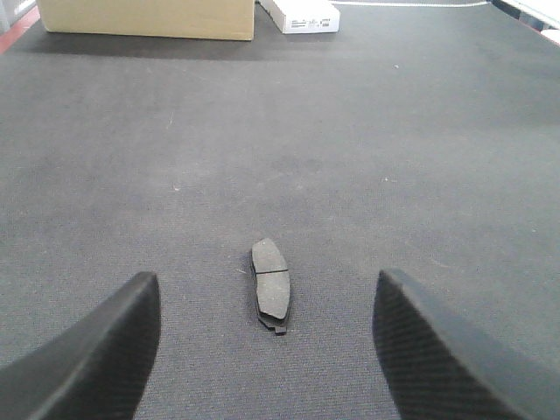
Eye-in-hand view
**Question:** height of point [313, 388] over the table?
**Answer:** 0 mm.

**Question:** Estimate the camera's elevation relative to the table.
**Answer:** 337 mm.

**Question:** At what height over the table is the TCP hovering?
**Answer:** 239 mm.

